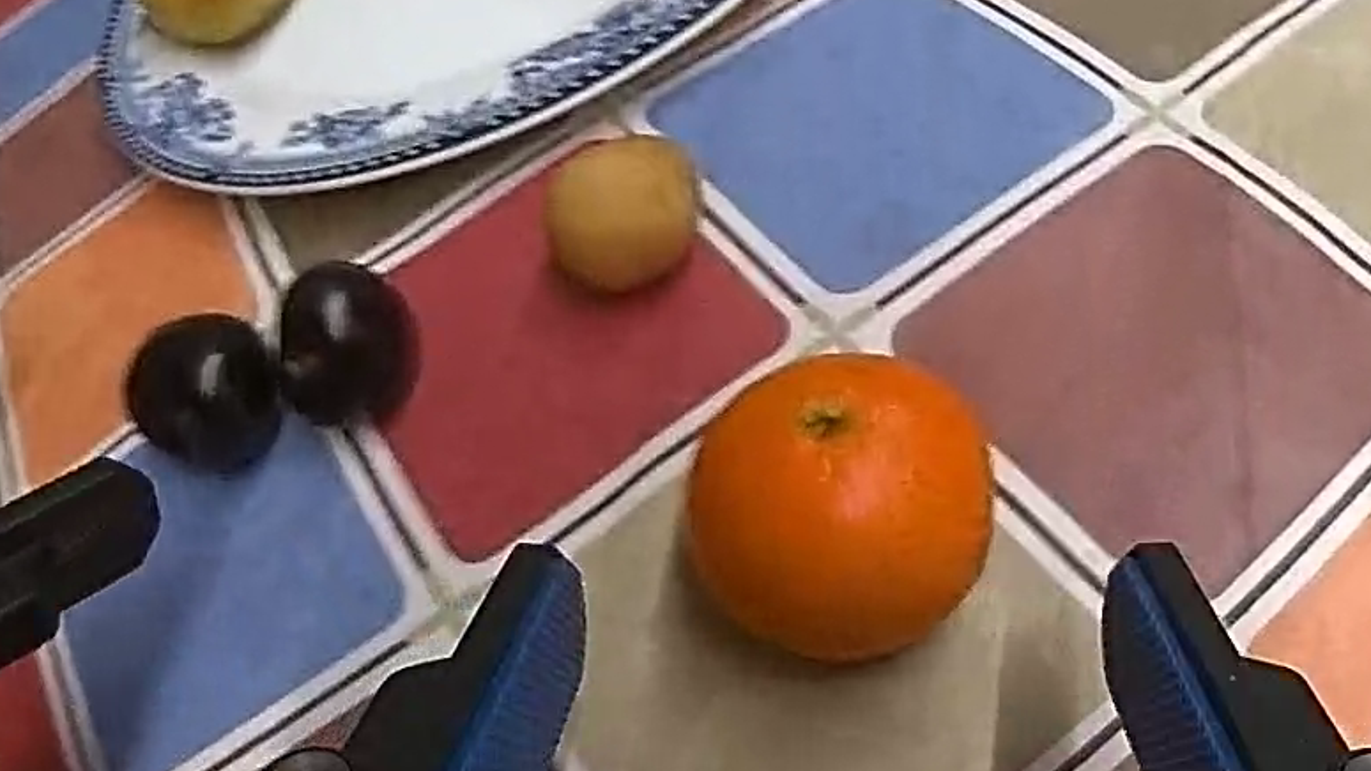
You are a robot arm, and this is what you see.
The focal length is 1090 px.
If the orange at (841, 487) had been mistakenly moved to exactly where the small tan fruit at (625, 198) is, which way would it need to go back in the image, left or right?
right
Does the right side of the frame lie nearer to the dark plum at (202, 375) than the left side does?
no
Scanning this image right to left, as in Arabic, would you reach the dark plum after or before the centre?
after
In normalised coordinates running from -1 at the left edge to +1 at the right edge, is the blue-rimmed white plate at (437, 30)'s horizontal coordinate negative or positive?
negative
